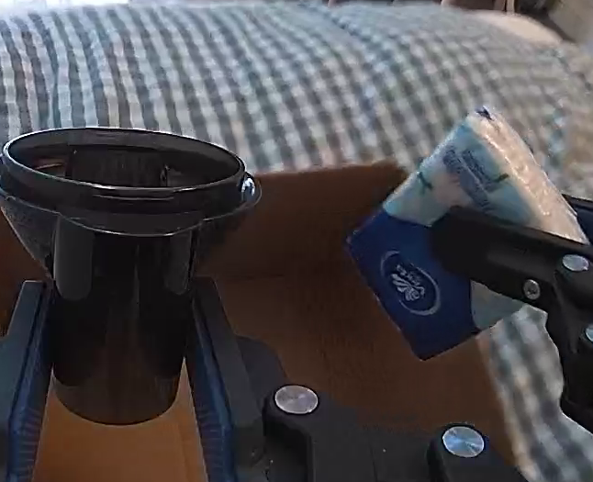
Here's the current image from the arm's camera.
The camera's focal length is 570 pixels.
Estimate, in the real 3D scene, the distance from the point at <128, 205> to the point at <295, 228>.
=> 0.221 metres.
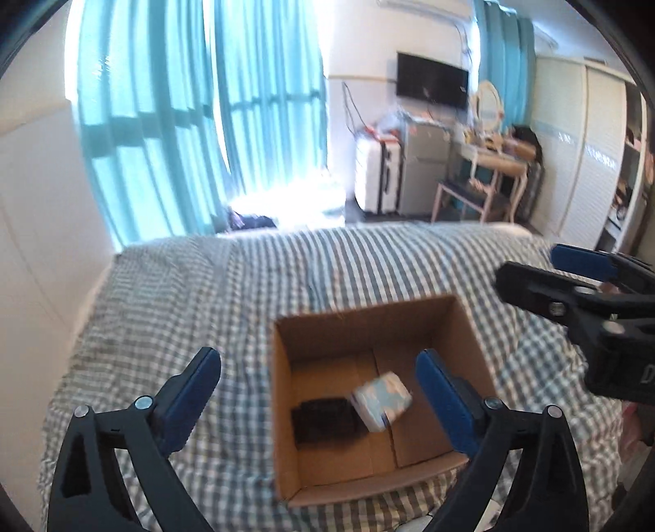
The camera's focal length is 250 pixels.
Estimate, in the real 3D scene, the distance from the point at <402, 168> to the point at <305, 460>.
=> 1.974 metres.
